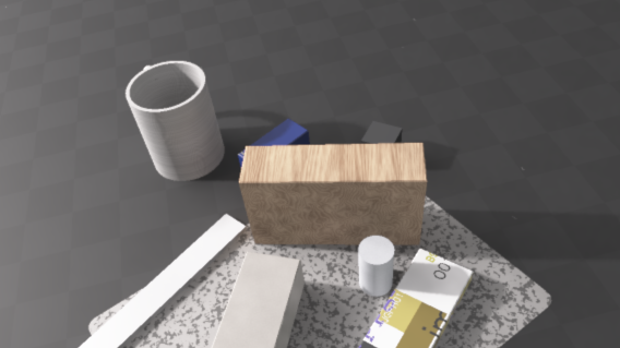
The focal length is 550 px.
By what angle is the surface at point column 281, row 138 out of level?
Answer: 0 deg
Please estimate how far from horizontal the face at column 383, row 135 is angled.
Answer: 0 deg
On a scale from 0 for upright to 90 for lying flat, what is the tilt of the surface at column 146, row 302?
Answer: 90 deg
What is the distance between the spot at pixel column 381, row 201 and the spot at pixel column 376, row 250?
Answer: 38 mm
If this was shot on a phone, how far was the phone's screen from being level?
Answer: 43 deg
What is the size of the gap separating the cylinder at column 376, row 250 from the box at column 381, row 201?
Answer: 22 mm
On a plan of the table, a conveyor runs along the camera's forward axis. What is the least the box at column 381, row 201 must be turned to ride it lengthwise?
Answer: 82 deg
